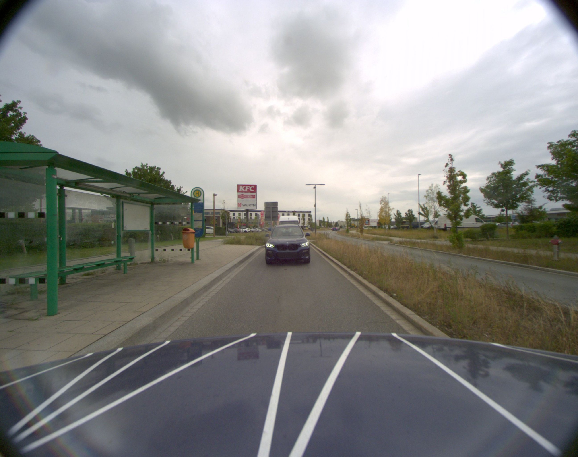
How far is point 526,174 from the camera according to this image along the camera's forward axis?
1567cm

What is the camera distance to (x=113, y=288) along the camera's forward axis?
4.92m

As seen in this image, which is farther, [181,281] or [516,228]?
[516,228]

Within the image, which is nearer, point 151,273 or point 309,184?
point 151,273

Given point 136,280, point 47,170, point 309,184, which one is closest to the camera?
point 47,170

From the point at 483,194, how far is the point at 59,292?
25.9 m

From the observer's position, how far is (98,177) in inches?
141

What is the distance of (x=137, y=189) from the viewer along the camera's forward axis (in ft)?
14.9

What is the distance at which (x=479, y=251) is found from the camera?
38.6 ft

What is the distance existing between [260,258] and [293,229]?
2.67 m

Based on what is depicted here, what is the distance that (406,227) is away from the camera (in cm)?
4785

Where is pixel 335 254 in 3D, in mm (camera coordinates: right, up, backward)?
(2276, -1165, -10095)

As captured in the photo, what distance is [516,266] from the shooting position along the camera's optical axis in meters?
8.24

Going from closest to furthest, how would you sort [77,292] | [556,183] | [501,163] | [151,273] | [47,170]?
1. [47,170]
2. [77,292]
3. [151,273]
4. [556,183]
5. [501,163]

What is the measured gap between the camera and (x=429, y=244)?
1657cm

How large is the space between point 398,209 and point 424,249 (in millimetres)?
37966

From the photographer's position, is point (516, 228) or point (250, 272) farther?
point (516, 228)

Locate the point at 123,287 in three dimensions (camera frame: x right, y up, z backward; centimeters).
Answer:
(-403, -137, -492)

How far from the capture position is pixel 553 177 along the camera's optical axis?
12.2m

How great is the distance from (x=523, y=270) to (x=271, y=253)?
9.77 metres

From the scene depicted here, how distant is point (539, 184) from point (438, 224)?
72.7 feet

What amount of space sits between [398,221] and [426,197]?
76.9 feet

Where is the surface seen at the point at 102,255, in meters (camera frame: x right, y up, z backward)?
(-8.43, -1.12, -9.13)
